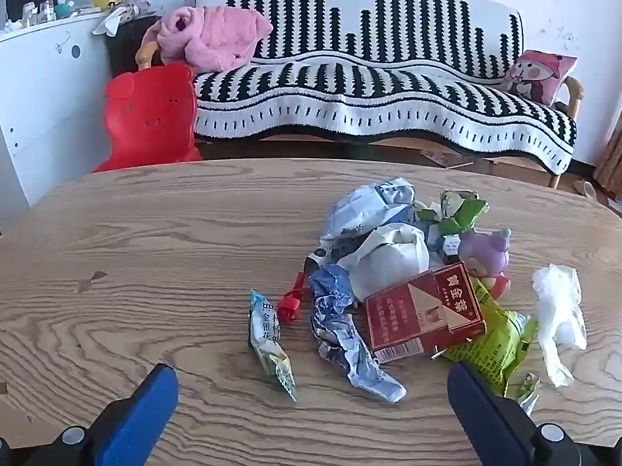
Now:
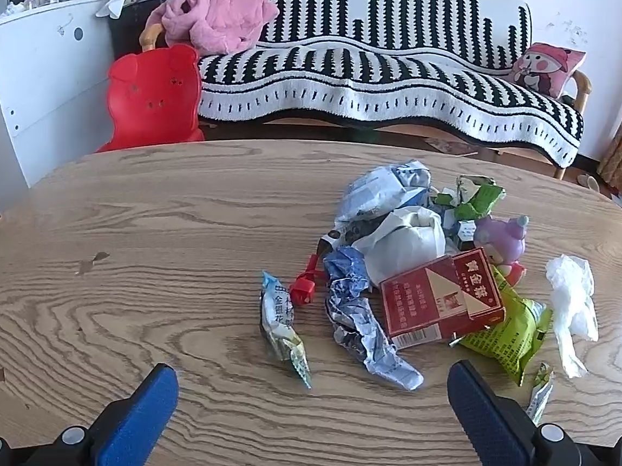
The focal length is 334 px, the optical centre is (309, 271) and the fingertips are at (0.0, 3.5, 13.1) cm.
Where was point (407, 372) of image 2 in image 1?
[390, 385]
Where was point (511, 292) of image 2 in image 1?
[493, 304]
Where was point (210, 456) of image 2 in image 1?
out of view
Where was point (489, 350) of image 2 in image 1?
[472, 362]
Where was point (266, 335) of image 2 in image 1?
[255, 350]
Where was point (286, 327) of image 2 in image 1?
[272, 343]
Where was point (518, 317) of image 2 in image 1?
[500, 329]
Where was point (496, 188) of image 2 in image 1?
[479, 202]
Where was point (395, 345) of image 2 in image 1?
[378, 359]
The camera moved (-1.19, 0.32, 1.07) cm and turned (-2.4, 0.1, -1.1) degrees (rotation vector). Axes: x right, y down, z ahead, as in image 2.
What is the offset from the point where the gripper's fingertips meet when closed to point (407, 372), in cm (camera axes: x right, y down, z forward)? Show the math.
In image 1: (390, 385)
Lens distortion: too large to triangulate
Depth by eye ≈ 22.1 cm
Right of the camera ≈ 7.0 cm
Down from the camera ≈ 7.2 cm
From the fingertips = (right, down, depth) − fingertips = (7.0, 7.2, 22.1) − (0.0, 3.5, 13.1) = (7.0, 3.7, 9.0) cm
Is that point where the fingertips would close? no
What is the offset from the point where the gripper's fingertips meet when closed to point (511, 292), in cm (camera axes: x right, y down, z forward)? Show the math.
In image 1: (493, 304)
Lens distortion: too large to triangulate
Depth by eye ≈ 22.4 cm
Right of the camera ≈ 15.7 cm
Down from the camera ≈ 1.6 cm
From the fingertips = (right, down, depth) − fingertips = (15.7, 1.6, 22.4) − (0.0, 3.5, 13.1) = (15.7, -1.9, 9.3) cm
Is that point where the fingertips would close? no
